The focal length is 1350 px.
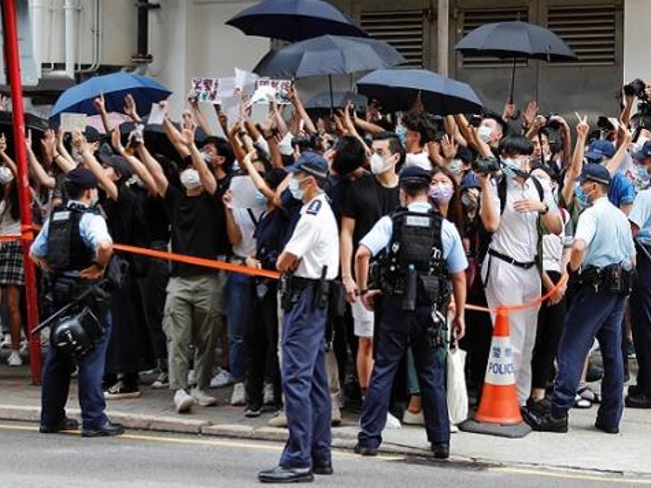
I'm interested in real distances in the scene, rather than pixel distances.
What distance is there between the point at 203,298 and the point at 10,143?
3876 mm

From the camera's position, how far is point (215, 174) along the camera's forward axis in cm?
1066

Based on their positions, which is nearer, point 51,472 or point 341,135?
point 51,472

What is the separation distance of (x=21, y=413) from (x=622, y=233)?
4574 millimetres

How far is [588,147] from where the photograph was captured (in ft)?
40.4

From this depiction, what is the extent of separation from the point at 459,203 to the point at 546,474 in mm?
2507

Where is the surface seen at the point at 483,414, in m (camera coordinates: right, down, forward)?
(1.12, 1.22, 9.83)

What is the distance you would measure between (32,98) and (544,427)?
1145 cm

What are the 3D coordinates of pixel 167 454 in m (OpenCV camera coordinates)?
(-1.03, 1.38, 8.85)

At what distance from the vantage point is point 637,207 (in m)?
10.5

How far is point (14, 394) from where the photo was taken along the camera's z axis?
10.9m

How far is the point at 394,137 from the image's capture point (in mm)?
10010

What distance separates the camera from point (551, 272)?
1048 centimetres

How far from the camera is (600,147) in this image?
1138cm

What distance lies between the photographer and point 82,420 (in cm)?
936

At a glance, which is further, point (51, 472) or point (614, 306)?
point (614, 306)

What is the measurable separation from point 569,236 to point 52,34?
10680 mm

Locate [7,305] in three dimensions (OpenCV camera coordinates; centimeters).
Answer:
(-292, 57, 1228)

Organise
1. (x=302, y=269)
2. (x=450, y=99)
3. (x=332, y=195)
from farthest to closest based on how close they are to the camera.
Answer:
(x=450, y=99), (x=332, y=195), (x=302, y=269)

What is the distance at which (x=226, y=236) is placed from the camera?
10.5 meters

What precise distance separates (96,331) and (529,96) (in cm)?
1095

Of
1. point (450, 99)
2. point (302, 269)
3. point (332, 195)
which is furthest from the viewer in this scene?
point (450, 99)

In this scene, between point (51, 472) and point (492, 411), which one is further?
point (492, 411)
